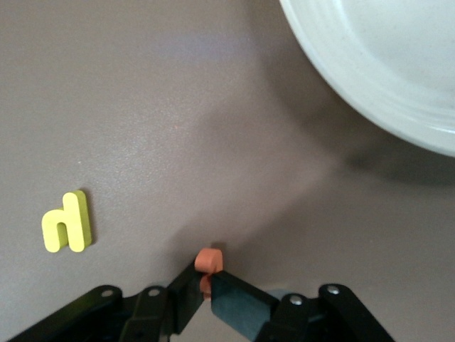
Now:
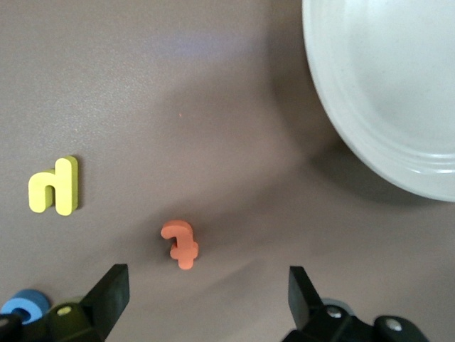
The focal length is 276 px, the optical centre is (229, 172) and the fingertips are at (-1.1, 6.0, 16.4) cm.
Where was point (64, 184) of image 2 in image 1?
[73, 219]
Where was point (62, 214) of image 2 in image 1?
[76, 250]
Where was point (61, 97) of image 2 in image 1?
[65, 132]
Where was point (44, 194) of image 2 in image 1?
[57, 232]
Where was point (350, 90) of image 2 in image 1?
[357, 59]
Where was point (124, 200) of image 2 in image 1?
[137, 228]
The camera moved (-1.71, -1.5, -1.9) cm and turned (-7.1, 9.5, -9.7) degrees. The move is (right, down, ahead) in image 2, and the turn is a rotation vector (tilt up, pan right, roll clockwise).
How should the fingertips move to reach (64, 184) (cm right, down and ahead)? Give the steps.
In image 1: (73, 219)
Lens distortion: small
Without the rotation = (73, 219) rotated by (7.1, -9.5, 9.7) degrees = (4, 154)
Disparity in x = 4 - 64 = -60 px
Pixels from centre = 4 - 229 = -225 px
Depth = (focal length * move right - pixels from centre * move ahead) / disparity = (276 * (-1.71) - (-225) * (-1.9)) / (-60) = (-471.96 - 427.5) / (-60) = -899.46 / (-60) = 15.0 cm
Right of the camera = (x - centre x) * depth / focal length = (64 - 229) * 15.0 / 276 = -9.0 cm
Down from the camera = (y - centre y) * depth / focal length = (184 - 172) * 15.0 / 276 = 0.7 cm
Offset = (right, down, depth) - fingertips = (-9.0, 0.7, 15.0) - (-1.1, 6.0, 16.4) = (-7.9, -5.3, -1.4) cm
If I closed now, would that point be between the fingertips? no
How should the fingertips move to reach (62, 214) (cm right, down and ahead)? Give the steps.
In image 1: (76, 250)
Lens distortion: small
Without the rotation = (76, 250) rotated by (7.1, -9.5, 9.7) degrees = (4, 188)
Disparity in x = 4 - 62 = -58 px
Pixels from centre = 4 - 229 = -225 px
Depth = (focal length * move right - pixels from centre * move ahead) / disparity = (276 * (-1.71) - (-225) * (-1.9)) / (-58) = (-471.96 - 427.5) / (-58) = -899.46 / (-58) = 15.5 cm
Right of the camera = (x - centre x) * depth / focal length = (62 - 229) * 15.5 / 276 = -9.4 cm
Down from the camera = (y - centre y) * depth / focal length = (214 - 172) * 15.5 / 276 = 2.4 cm
Offset = (right, down, depth) - fingertips = (-9.4, 2.4, 15.5) - (-1.1, 6.0, 16.4) = (-8.3, -3.6, -0.9) cm
If I closed now, would that point be between the fingertips? no
